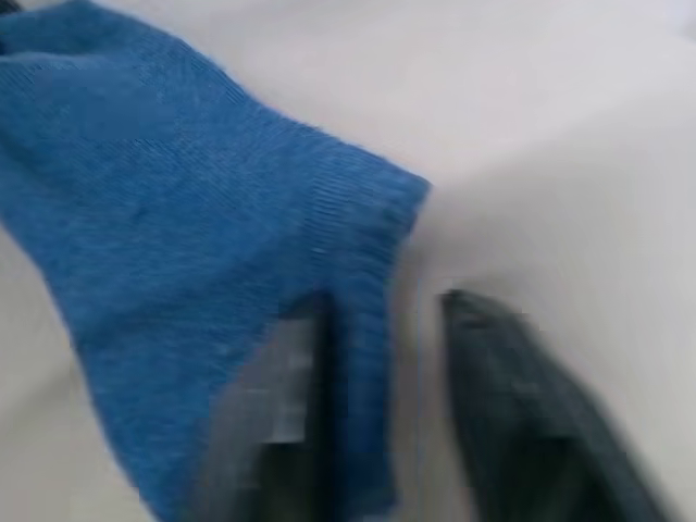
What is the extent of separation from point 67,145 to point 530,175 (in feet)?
0.439

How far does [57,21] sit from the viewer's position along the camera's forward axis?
14.2 cm

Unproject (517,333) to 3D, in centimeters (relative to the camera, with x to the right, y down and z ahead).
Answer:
(3.1, 1.3, 7.6)

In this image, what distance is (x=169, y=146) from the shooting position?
120 mm

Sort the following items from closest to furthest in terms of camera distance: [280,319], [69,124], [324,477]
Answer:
[324,477], [280,319], [69,124]

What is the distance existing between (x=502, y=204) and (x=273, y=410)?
90 mm

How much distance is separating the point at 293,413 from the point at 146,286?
2.23 inches

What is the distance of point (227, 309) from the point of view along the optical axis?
96 millimetres

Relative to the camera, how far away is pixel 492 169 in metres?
0.128

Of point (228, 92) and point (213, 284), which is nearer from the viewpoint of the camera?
point (213, 284)

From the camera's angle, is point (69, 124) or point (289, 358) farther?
point (69, 124)

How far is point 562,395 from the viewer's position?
64 millimetres

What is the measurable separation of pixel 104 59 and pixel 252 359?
119 mm

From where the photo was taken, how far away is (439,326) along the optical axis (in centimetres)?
9.7

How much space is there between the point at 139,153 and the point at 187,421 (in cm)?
7.5

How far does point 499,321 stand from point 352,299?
29 mm

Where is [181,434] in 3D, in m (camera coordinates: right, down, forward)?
(-0.032, 0.035, 0.085)

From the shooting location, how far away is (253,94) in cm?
15.0

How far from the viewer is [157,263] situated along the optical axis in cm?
10.2

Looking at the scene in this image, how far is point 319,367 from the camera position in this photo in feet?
0.234

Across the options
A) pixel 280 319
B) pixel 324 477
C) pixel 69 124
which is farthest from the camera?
pixel 69 124

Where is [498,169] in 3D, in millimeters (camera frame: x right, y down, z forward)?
(47, -28, 129)

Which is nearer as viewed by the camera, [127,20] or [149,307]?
[149,307]
